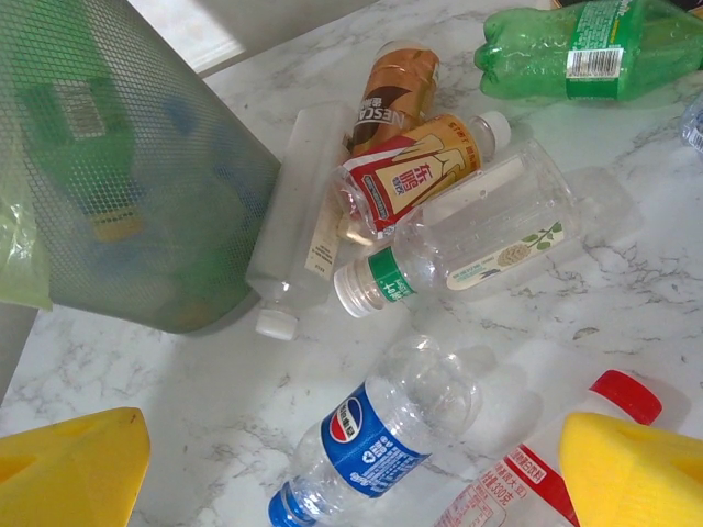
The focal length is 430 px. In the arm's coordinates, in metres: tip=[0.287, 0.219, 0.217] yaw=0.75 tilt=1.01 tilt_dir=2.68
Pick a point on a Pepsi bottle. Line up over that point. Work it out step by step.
Pepsi bottle: at (419, 400)
Spot straight below the gripper: (511, 468)
Gap right in the picture ≈ -0.041 m
Gap up in the picture ≈ 0.034 m
Picture right, in the arm's axes = (cos(yaw), sin(yaw)) = (cos(0.75), sin(0.75)) = (0.732, 0.682)
Picture up, in the arm's axes = (-sin(yaw), cos(yaw)) = (-0.682, 0.732)
Move = gap right × picture right + gap up × picture up = -0.041 × (0.732, 0.682) + 0.034 × (-0.682, 0.732) = (-0.053, -0.003) m
New position = tip + move = (0.287, 0.219) + (-0.053, -0.003) = (0.234, 0.216) m
Distance to move = √((-0.053)² + (-0.003)²) = 0.053 m
Lined up to begin with (within 0.02 m)? 0.053 ≥ 0.02, so no
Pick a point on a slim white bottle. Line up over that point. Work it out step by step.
Slim white bottle: at (293, 257)
Spot straight below the gripper: (511, 468)
Gap right in the picture ≈ -0.136 m
Gap up in the picture ≈ 0.152 m
Picture right, in the arm's axes = (cos(yaw), sin(yaw)) = (cos(0.75), sin(0.75)) = (0.732, 0.682)
Picture up, in the arm's axes = (-sin(yaw), cos(yaw)) = (-0.682, 0.732)
Move = gap right × picture right + gap up × picture up = -0.136 × (0.732, 0.682) + 0.152 × (-0.682, 0.732) = (-0.203, 0.019) m
New position = tip + move = (0.287, 0.219) + (-0.203, 0.019) = (0.084, 0.238) m
Distance to move = √((-0.203)² + 0.019²) = 0.204 m
Lined up to begin with (within 0.02 m)? 0.204 ≥ 0.02, so no
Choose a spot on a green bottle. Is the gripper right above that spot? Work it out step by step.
Green bottle: at (79, 132)
Spot straight below the gripper: (511, 468)
Gap right in the picture ≈ -0.169 m
Gap up in the picture ≈ 0.164 m
Picture right, in the arm's axes = (cos(yaw), sin(yaw)) = (cos(0.75), sin(0.75)) = (0.732, 0.682)
Picture up, in the arm's axes = (-sin(yaw), cos(yaw)) = (-0.682, 0.732)
Move = gap right × picture right + gap up × picture up = -0.169 × (0.732, 0.682) + 0.164 × (-0.682, 0.732) = (-0.236, 0.005) m
New position = tip + move = (0.287, 0.219) + (-0.236, 0.005) = (0.051, 0.224) m
Distance to move = √((-0.236)² + 0.005²) = 0.236 m
Lined up (within 0.02 m)? 0.236 ≥ 0.02, so no
